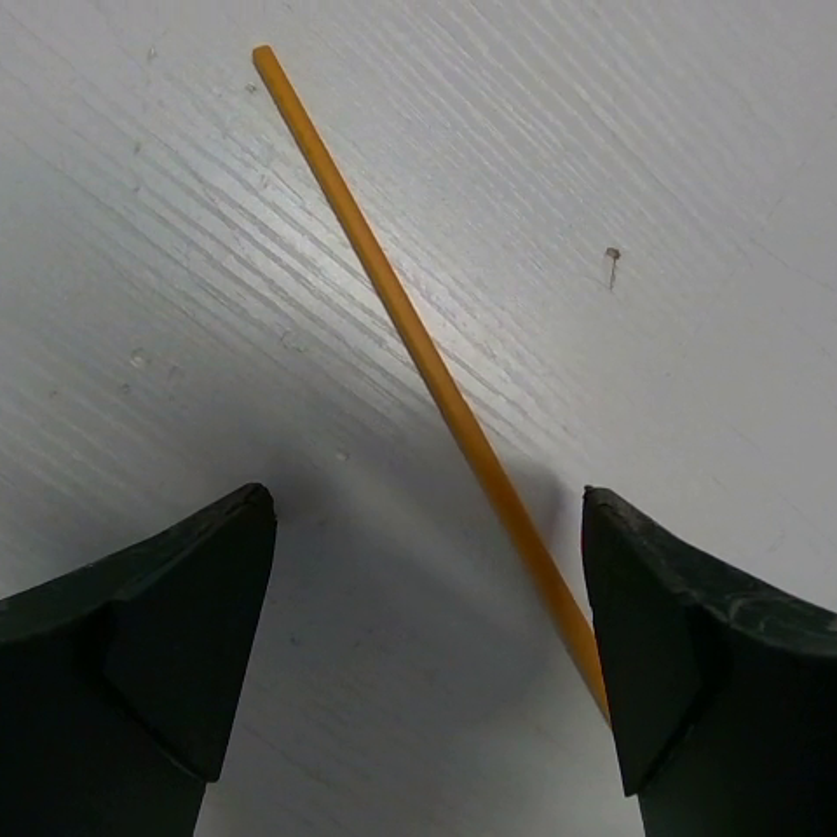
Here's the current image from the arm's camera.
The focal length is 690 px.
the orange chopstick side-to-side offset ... Right 32 millimetres.
